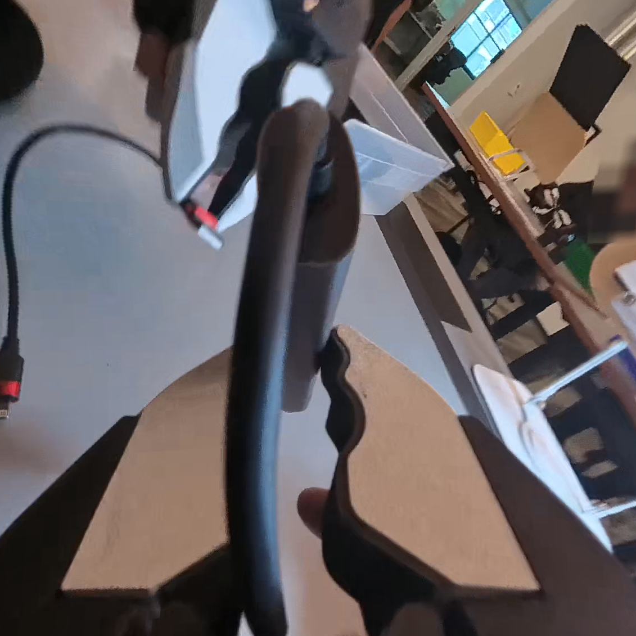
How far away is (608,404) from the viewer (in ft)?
5.241

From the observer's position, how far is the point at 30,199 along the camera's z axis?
0.230 meters

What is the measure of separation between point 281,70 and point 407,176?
0.339 metres

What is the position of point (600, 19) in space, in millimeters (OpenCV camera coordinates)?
(2645, -2771, 4745)

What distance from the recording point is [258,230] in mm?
66

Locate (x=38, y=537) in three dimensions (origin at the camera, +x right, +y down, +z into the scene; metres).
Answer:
(-0.043, 0.034, 0.065)

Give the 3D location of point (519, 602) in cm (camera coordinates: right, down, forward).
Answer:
(2.7, 3.9, 5.9)

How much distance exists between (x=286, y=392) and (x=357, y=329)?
0.272 meters

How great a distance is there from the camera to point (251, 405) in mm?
55

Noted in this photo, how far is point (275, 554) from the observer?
0.193ft

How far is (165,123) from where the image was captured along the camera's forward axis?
0.180 m

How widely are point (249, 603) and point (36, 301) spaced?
0.186 metres

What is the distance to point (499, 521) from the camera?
0.231 ft

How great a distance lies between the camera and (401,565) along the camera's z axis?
63 millimetres

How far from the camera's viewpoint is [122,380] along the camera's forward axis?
0.203 m
